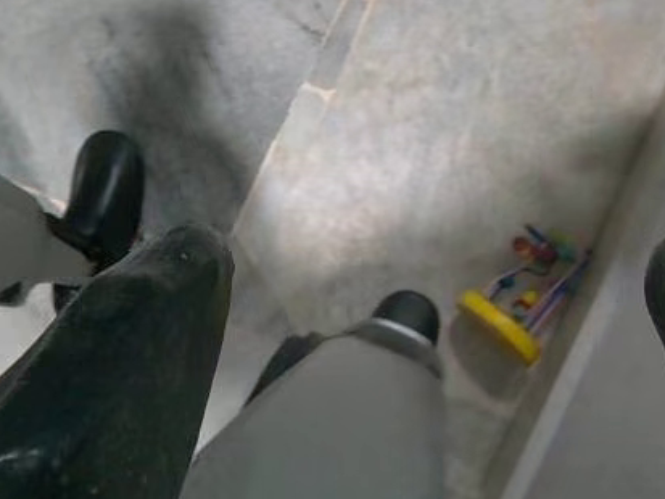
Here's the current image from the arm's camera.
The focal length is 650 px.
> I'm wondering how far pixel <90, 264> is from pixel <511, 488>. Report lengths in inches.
~15.7 in
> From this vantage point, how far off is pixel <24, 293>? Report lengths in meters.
~0.488 m
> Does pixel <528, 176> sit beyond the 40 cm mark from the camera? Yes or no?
yes
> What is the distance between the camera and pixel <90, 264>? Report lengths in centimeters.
~57.4 cm
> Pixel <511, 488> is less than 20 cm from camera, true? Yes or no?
no
